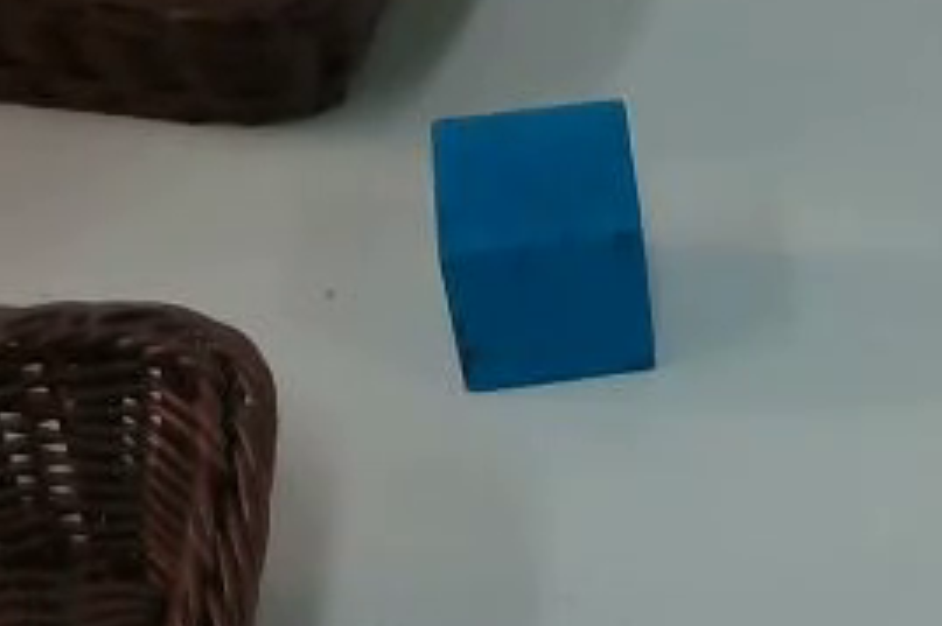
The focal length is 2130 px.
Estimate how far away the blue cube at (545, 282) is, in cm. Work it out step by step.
Physical size ≈ 6.6 cm
Opposite edges: (525, 113), (558, 381)
Apparent size = √((558 − 525)² + (381 − 113)²) = 270 px
Depth = focal length × physical size ÷ apparent size = 2130 × 6.6 ÷ 270 = 52.1 cm
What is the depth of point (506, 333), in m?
0.522
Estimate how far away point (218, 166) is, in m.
0.595
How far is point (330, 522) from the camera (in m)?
0.510
